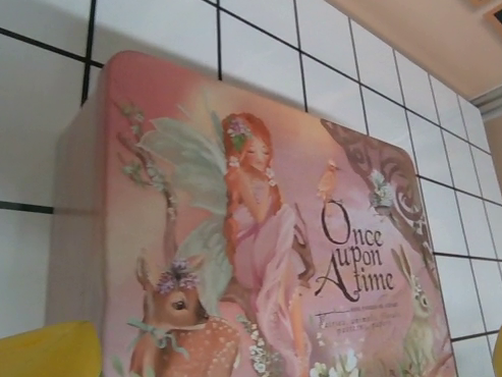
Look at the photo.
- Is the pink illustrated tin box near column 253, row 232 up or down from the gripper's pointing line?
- down
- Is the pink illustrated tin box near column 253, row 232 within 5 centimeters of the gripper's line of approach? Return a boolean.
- true
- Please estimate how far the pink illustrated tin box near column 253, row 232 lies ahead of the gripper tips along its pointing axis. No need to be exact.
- 0.10 meters
